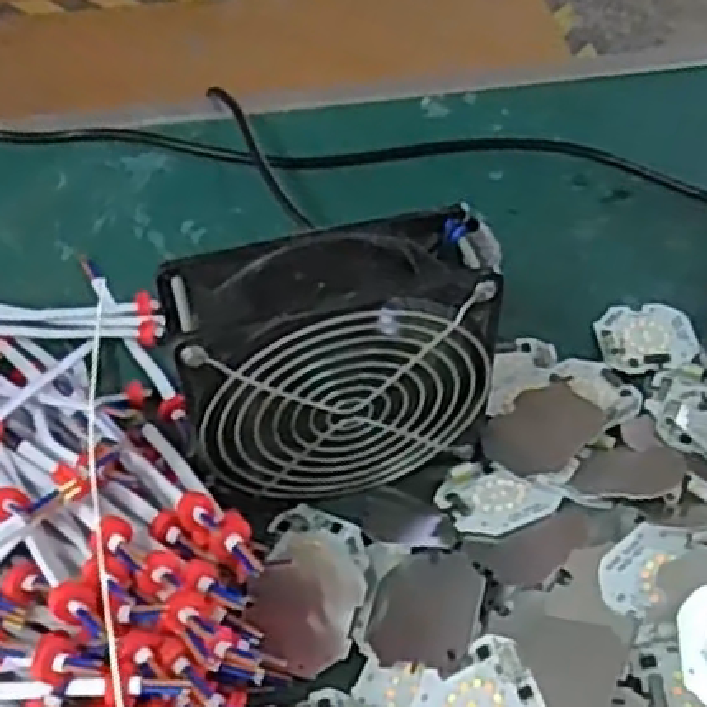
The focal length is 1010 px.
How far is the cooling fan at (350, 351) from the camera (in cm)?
40.3
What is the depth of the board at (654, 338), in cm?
49.6
